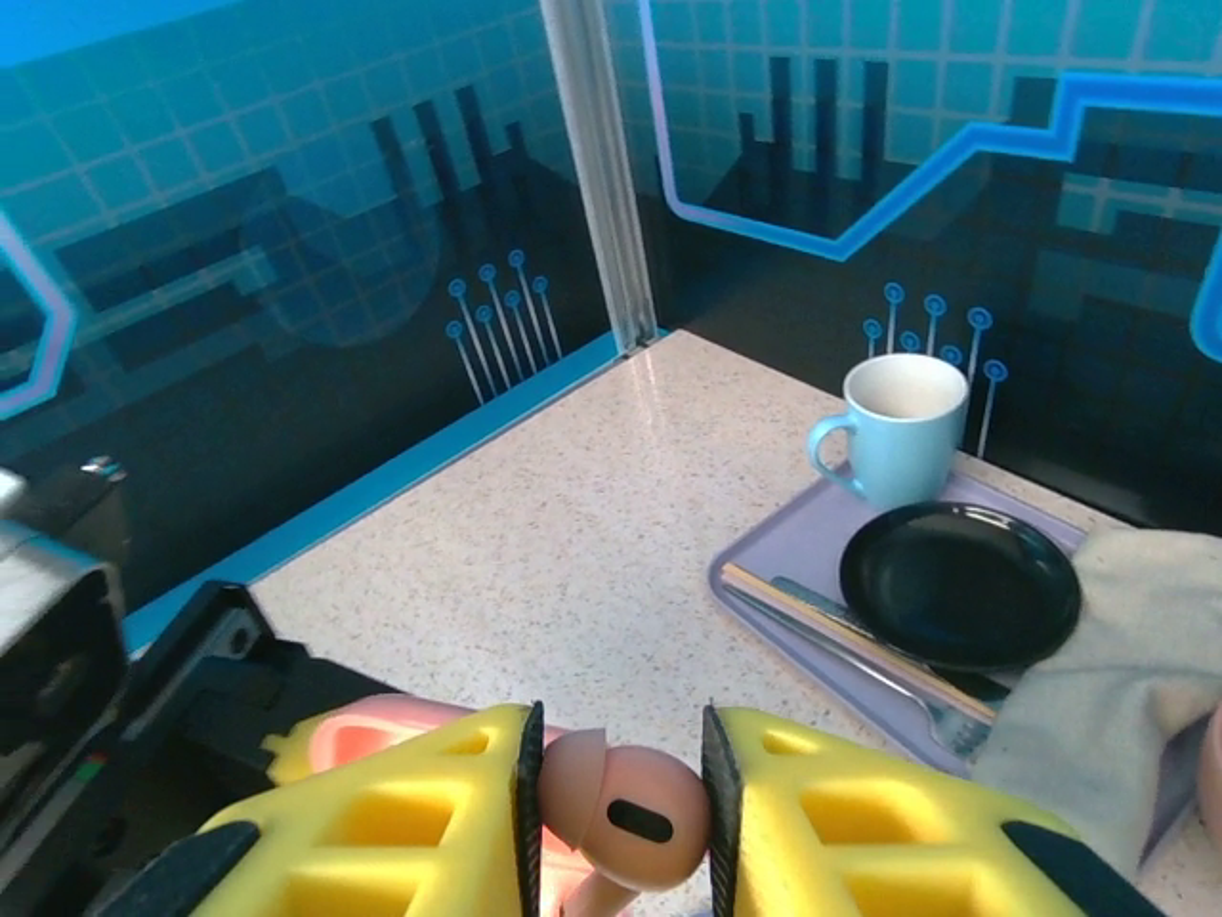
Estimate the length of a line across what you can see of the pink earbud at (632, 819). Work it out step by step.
Real size ≈ 1.8 cm
Edge pixels: (548, 828), (709, 812)
Size in pixels = √((709 − 548)² + (828 − 812)²) = 162 px
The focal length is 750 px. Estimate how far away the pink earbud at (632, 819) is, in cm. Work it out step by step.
Distance = focal length × real size / size in pixels = 750 × 1.8 / 162 = 8.3 cm
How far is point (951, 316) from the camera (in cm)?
57.4
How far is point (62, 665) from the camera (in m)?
0.108
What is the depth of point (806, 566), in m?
0.556
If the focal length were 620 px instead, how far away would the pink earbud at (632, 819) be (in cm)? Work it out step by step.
Distance = focal length × real size / size in pixels = 620 × 1.8 / 162 = 6.9 cm
